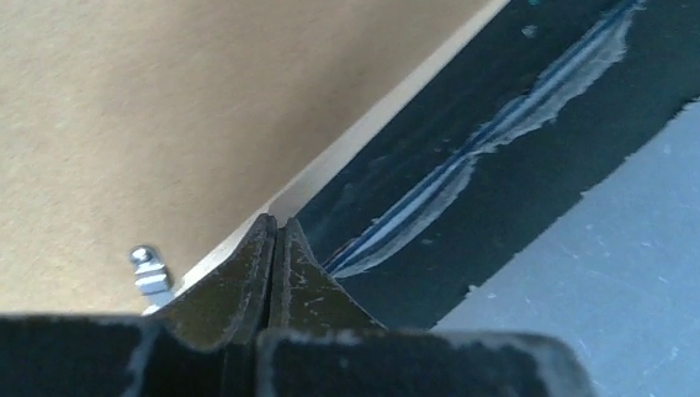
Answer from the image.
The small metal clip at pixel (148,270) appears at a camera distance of 17.5 cm.
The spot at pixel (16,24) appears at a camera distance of 12.7 cm.
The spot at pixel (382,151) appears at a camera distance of 17.6 cm.
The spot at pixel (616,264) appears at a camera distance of 23.7 cm.
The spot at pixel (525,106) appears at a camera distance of 18.1 cm.
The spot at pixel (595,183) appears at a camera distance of 20.9 cm.
